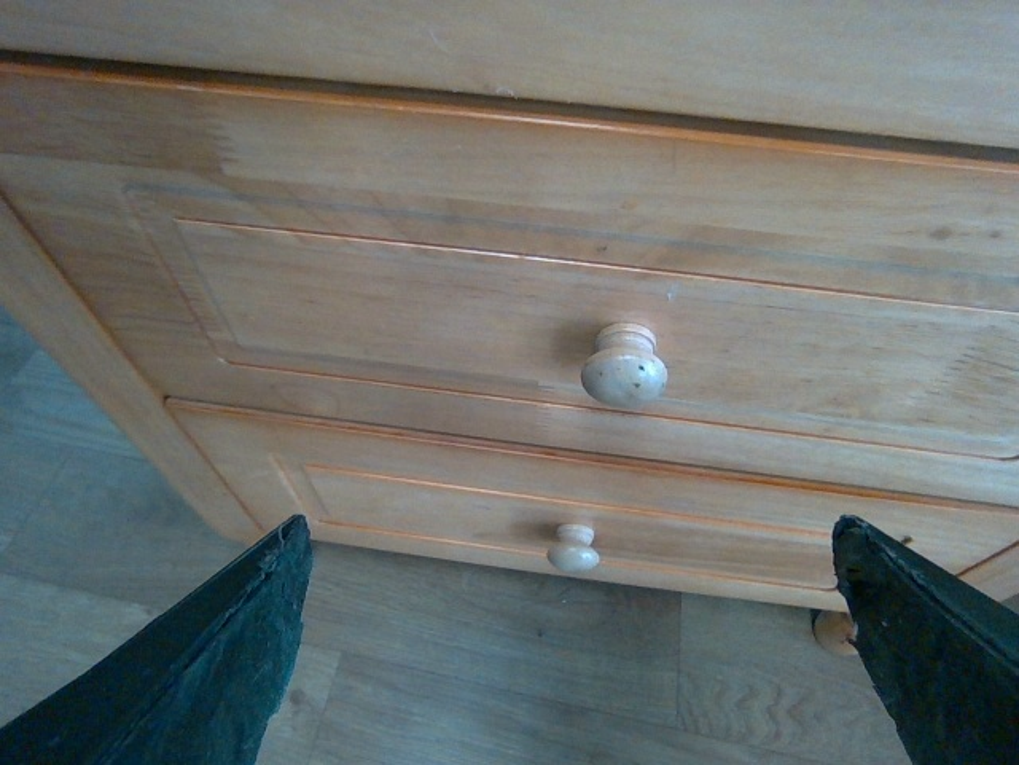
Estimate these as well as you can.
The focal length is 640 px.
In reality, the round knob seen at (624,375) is 0.02 m wide.
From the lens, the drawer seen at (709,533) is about 0.30 m away.
